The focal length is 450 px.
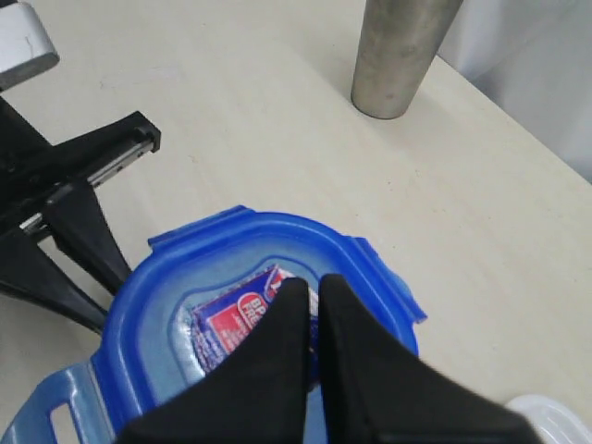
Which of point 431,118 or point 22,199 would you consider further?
point 431,118

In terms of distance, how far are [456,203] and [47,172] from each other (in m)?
0.338

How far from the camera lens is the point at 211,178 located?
0.398 meters

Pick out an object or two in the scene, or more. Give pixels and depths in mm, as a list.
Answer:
- blue lid (167,278): 138 mm

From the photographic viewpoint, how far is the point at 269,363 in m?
0.074

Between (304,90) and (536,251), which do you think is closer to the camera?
(536,251)

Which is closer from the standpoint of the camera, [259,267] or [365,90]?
[259,267]

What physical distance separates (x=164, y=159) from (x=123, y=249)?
0.316ft

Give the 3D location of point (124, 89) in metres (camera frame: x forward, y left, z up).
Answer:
(0.454, 0.169, 0.113)

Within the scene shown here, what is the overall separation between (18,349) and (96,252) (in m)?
0.139

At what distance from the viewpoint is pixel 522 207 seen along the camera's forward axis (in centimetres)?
42.9

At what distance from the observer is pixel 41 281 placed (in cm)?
19.0

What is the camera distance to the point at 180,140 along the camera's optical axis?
422 millimetres

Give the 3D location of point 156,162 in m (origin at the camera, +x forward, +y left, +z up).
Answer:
(0.401, 0.121, 0.036)

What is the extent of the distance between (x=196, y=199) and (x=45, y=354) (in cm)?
15.4

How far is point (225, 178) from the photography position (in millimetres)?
400

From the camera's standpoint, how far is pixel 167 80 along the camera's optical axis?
473 mm

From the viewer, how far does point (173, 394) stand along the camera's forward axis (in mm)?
119
